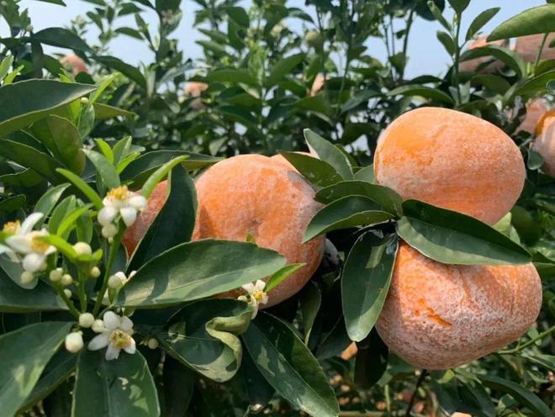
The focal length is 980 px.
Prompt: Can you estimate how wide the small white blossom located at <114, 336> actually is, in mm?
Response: 19 millimetres

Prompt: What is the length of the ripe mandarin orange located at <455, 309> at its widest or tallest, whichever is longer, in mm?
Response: 80 millimetres

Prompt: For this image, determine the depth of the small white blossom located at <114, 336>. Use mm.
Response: 414 millimetres

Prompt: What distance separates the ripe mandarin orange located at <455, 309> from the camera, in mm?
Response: 464 millimetres

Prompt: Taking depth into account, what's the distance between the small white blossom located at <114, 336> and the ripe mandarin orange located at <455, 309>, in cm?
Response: 16.1 centimetres

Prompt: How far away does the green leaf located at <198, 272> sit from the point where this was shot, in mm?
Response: 430 millimetres

